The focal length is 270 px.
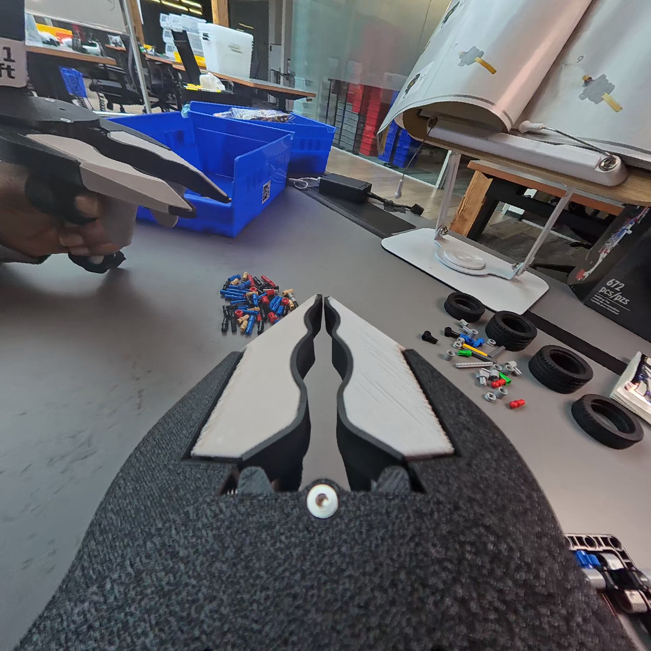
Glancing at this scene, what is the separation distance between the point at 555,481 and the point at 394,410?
0.199 m

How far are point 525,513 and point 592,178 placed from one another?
1.104ft

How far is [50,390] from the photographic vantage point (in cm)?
18.6

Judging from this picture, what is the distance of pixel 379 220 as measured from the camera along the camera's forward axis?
0.522 metres

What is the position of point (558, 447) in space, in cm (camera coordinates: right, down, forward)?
(17.8, 9.3, 20.9)

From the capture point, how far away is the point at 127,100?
10.397ft

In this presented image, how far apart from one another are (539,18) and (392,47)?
4.990m

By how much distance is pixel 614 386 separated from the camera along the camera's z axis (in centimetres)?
27.0

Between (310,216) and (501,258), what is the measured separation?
343mm

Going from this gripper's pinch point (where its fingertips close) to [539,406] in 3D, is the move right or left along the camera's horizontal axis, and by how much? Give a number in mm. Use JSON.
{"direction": "right", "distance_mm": 186}

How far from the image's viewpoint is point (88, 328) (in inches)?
9.04

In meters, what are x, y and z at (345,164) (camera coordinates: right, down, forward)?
(0.303, -2.410, 4.100)

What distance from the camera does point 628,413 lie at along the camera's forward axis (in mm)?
226

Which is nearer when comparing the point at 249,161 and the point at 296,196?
the point at 249,161

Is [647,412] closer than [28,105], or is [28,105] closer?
[28,105]

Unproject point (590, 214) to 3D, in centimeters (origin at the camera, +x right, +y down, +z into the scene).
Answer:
(124.9, -52.2, 128.9)

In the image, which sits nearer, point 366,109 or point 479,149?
point 479,149

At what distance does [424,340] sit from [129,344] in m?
0.267

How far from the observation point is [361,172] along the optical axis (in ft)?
12.631

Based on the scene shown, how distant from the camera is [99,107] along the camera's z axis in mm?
3216

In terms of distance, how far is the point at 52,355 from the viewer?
0.206 meters

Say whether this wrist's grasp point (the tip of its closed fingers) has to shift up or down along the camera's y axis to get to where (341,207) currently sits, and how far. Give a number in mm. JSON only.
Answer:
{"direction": "up", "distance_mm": 222}

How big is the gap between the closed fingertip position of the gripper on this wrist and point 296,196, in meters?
0.486

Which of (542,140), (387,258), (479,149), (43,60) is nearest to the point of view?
(542,140)

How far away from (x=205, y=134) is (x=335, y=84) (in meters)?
5.574

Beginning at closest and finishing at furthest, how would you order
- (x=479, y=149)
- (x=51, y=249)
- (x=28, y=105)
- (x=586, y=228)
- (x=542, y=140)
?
(x=28, y=105) → (x=51, y=249) → (x=542, y=140) → (x=479, y=149) → (x=586, y=228)

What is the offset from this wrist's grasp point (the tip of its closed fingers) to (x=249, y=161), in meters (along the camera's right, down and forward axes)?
(-0.097, -0.194, 0.194)
